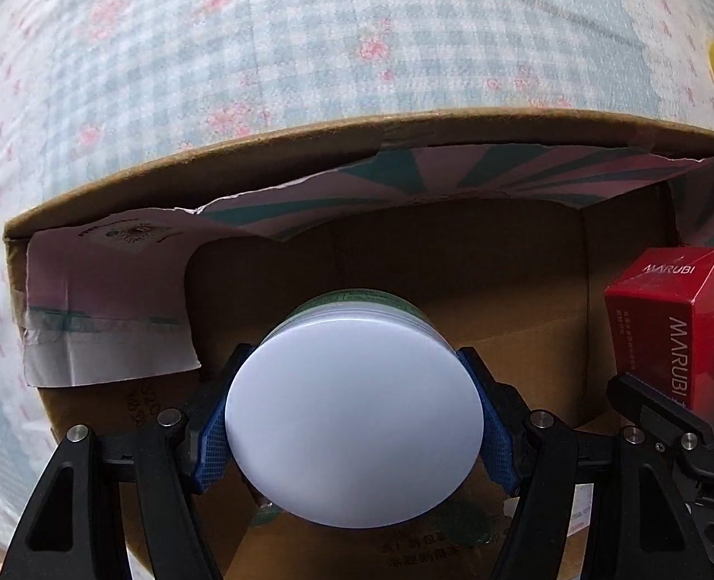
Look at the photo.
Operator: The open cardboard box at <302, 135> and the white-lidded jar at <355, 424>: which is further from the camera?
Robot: the white-lidded jar
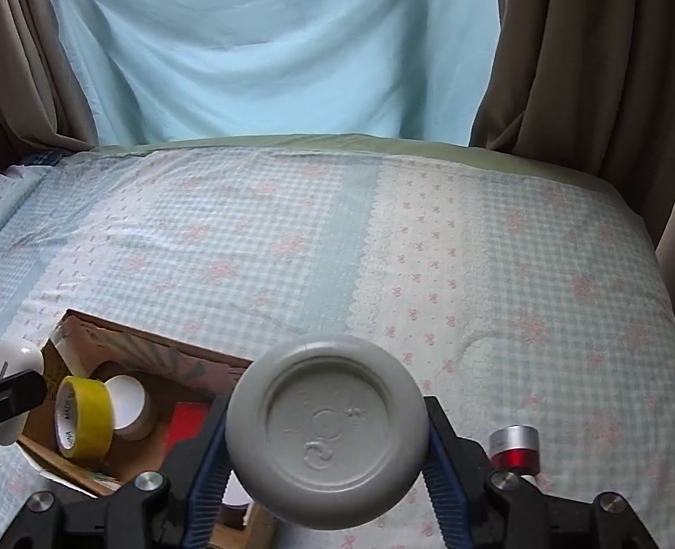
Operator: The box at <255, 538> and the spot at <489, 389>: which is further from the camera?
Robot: the spot at <489, 389>
